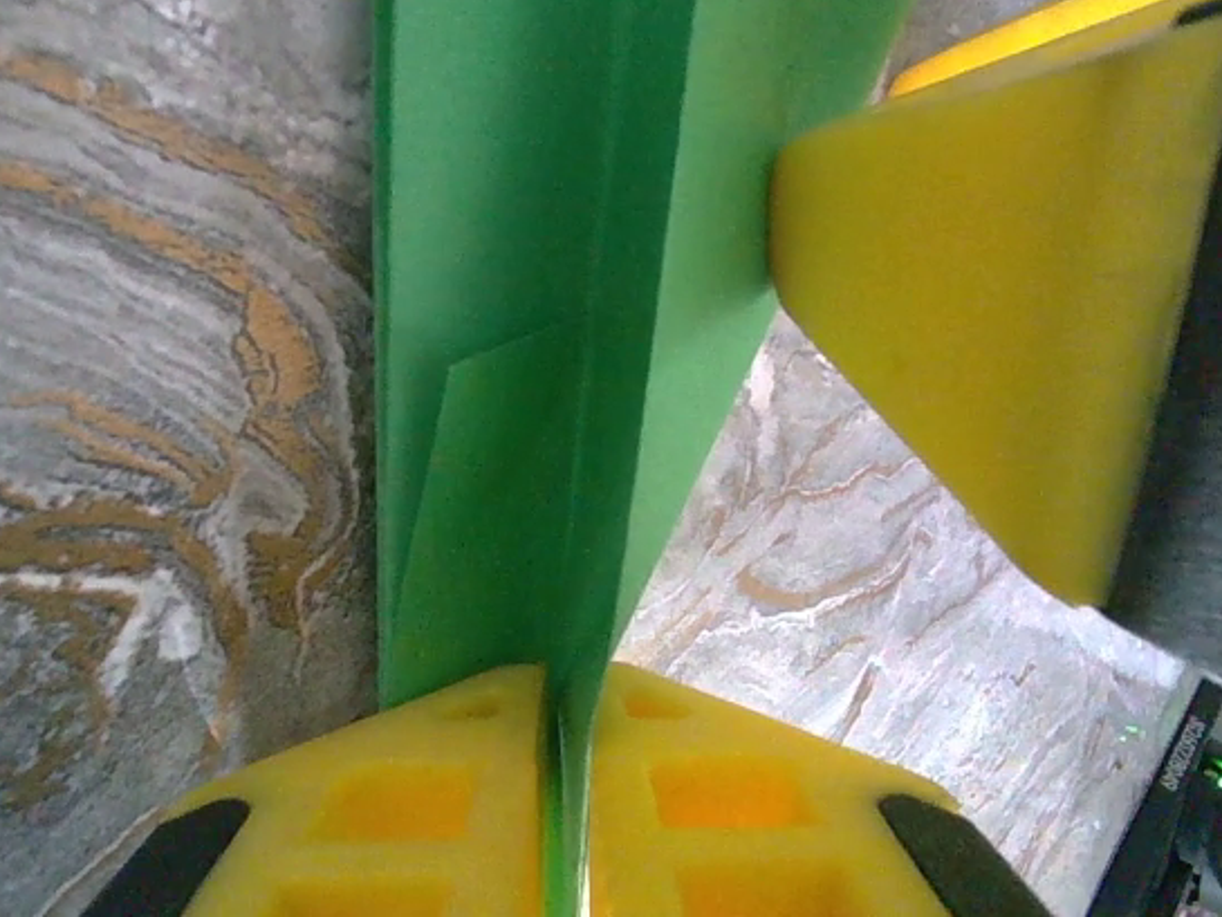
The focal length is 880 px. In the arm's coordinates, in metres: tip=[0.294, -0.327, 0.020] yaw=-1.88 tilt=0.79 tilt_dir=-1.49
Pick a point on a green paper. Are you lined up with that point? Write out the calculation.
Green paper: pixel (559, 178)
Spot straight below the gripper: (532, 695)
Gap right in the image ≈ -0.003 m
Gap up in the image ≈ 0.055 m
Image right, in the arm's axes = (cos(yaw), sin(yaw)) = (cos(-1.88), sin(-1.88)) = (-0.304, -0.953)
Image up, in the arm's axes = (-sin(yaw), cos(yaw)) = (0.953, -0.304)
Move = gap right * image right + gap up * image up = -0.003 * (-0.304, -0.953) + 0.055 * (0.953, -0.304) = (0.053, -0.014) m
Goal = tip + move = (0.294, -0.327) + (0.053, -0.014) = (0.347, -0.341) m
Length of the move = sqrt(0.053^2 + (-0.014)^2) = 0.055 m
Lined up (within 0.02 m)? 0.055 >= 0.02, so no
